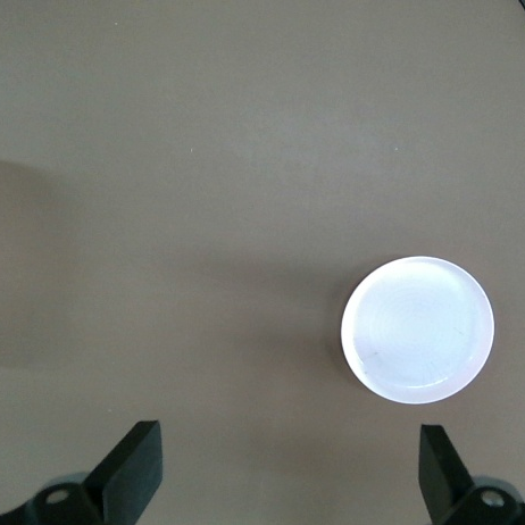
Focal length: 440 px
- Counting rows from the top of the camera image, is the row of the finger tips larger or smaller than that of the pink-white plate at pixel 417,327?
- Larger
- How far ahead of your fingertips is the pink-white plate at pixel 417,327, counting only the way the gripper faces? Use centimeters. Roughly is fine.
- 38 cm
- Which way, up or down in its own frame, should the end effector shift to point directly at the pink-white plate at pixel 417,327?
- Down
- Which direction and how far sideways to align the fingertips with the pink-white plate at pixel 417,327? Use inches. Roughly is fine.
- Right 5 in
